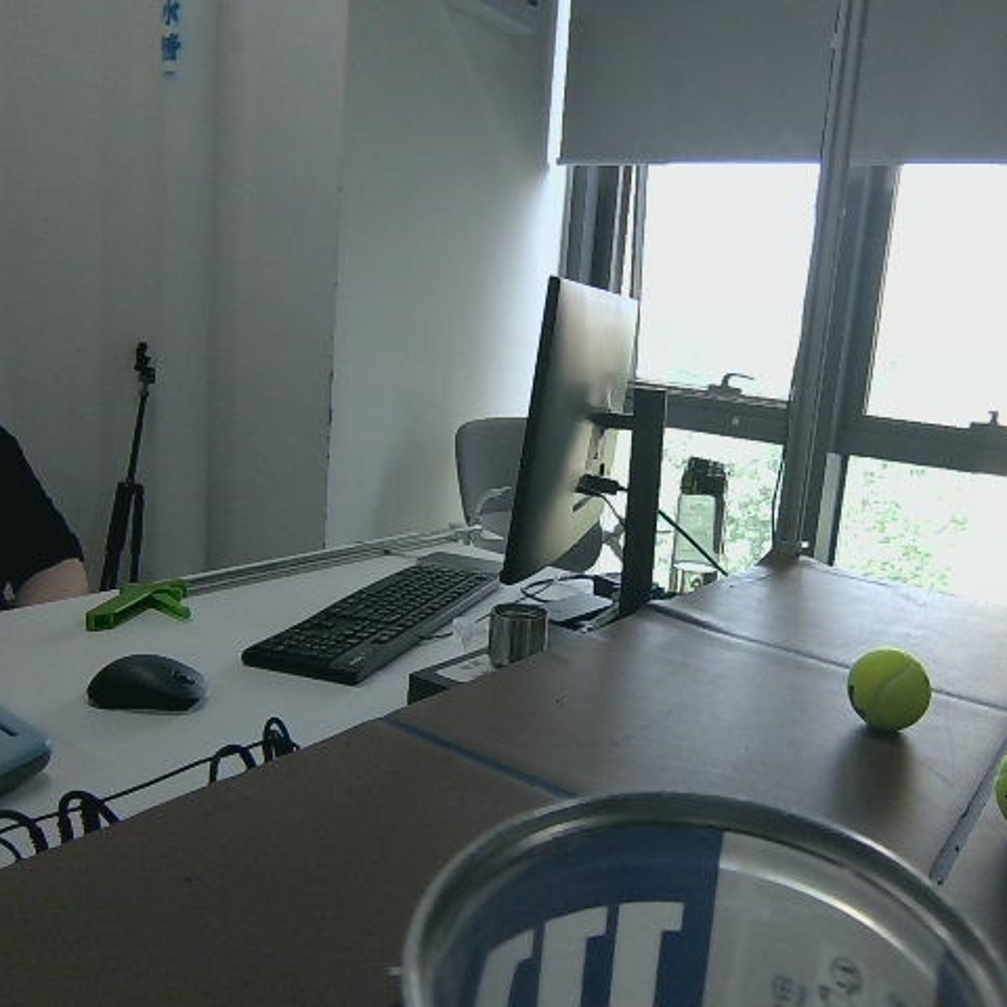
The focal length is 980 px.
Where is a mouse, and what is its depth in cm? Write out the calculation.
Position in the image: (147, 684)
Edges: (145, 655), (145, 712)
Span in pixels = 712 - 655 = 57 px
Actual span ≈ 5.7 cm
Distance from the camera = focal length × actual span / span in pixels = 980 × 5.7 / 57 = 98.0 cm
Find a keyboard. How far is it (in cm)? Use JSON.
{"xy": [368, 615], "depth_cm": 123.0}
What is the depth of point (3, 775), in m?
0.761
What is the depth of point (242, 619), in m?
1.221
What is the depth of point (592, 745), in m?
0.727
